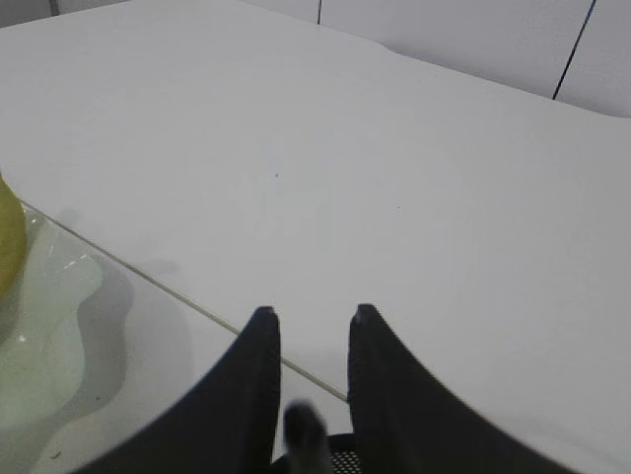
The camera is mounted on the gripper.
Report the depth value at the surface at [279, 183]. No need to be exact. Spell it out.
eighteen inches
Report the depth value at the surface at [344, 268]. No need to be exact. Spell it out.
fifteen inches
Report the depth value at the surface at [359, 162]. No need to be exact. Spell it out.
twenty inches
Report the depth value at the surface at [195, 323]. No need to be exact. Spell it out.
twelve inches
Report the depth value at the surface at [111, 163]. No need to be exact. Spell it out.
eighteen inches
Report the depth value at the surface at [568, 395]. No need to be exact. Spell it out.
twelve inches
